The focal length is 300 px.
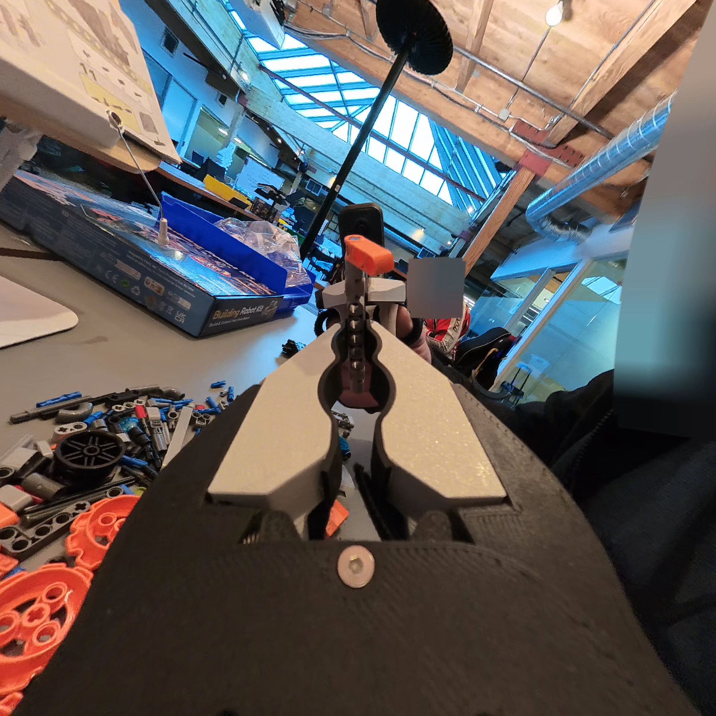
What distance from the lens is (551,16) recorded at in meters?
2.338

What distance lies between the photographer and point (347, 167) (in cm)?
154.0

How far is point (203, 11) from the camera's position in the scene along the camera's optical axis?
4.648 metres

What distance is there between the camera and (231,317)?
1.404ft

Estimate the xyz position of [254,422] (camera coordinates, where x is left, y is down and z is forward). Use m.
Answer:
(0.028, 0.018, 0.081)

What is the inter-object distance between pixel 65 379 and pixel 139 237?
261mm

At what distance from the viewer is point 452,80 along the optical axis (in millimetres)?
3526

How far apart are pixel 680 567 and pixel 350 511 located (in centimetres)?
23.1

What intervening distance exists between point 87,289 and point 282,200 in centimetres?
317.0

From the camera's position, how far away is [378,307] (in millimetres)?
205

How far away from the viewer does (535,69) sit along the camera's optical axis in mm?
3073

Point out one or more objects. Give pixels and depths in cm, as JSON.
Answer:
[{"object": "grey holed beam", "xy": [356, 348], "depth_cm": 13.0}, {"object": "flat blue box", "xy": [135, 263], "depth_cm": 36.2}, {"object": "black wheel", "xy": [91, 451], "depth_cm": 17.2}]

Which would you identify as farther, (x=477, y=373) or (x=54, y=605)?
(x=477, y=373)

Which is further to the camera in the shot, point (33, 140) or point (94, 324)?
point (94, 324)

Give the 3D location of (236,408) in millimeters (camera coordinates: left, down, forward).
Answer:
(35, 14, 86)

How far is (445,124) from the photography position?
3.818 m

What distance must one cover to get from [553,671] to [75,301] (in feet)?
1.412
